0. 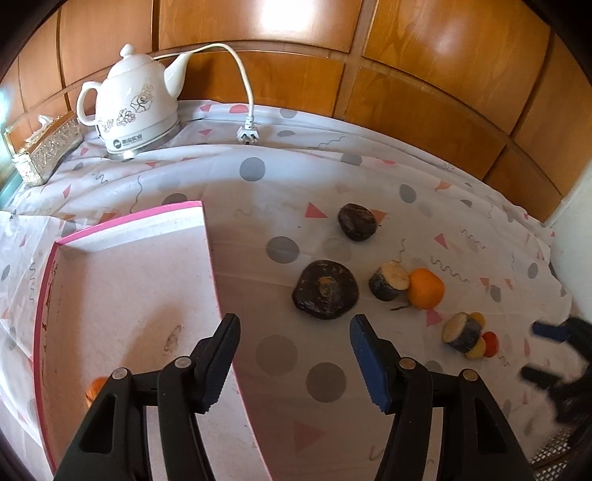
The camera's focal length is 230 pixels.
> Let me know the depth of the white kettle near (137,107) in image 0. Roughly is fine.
approximately 216 millimetres
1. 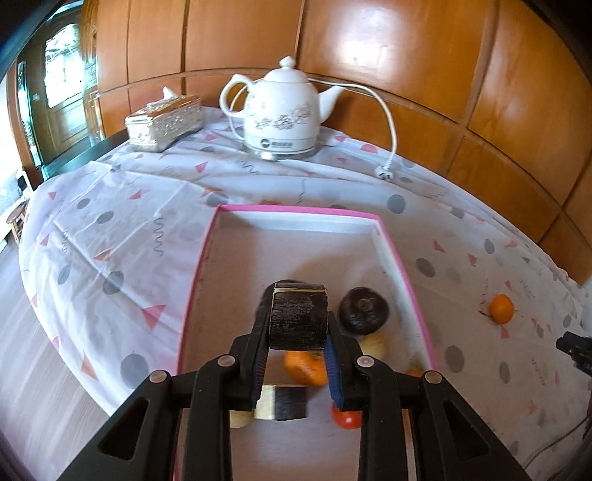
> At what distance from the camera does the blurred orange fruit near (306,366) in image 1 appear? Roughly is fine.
approximately 130 millimetres
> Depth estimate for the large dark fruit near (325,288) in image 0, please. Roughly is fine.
approximately 166 millimetres
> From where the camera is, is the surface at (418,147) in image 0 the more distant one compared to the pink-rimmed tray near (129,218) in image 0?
yes
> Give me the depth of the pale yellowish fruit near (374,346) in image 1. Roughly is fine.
approximately 154 millimetres
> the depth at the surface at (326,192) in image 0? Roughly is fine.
approximately 265 millimetres
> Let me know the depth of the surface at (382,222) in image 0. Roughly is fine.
approximately 257 millimetres
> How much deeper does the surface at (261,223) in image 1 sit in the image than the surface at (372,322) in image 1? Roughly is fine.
approximately 82 millimetres
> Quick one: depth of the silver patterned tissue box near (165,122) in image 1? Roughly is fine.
approximately 366 millimetres
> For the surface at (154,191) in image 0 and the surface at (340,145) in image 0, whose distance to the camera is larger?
the surface at (340,145) in image 0
